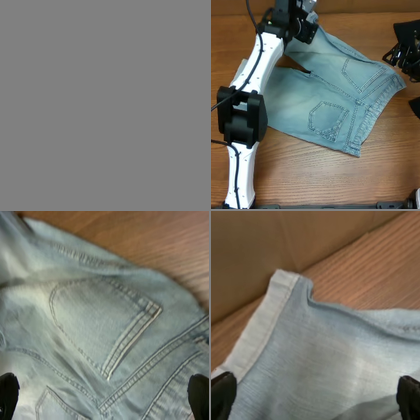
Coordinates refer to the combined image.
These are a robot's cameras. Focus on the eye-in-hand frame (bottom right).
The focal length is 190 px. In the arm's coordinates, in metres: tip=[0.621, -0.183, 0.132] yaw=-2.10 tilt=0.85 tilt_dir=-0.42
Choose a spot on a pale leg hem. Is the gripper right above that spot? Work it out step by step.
Pale leg hem: at (262, 321)
Going straight down, the gripper lands at: (330, 388)
Error right in the image ≈ -0.092 m
Error up in the image ≈ 0.085 m
Image right, in the arm's axes = (cos(yaw), sin(yaw)) = (cos(-2.10), sin(-2.10)) = (-0.505, -0.863)
Image up, in the arm's axes = (-sin(yaw), cos(yaw)) = (0.863, -0.505)
Move = error right × image right + error up × image up = -0.092 × (-0.505, -0.863) + 0.085 × (0.863, -0.505) = (0.120, 0.036) m
Goal = tip + move = (0.621, -0.183) + (0.120, 0.036) = (0.741, -0.147) m
Distance to move = √(0.120² + 0.036²) = 0.125 m
Lined up (within 0.02 m)? 0.125 ≥ 0.02, so no
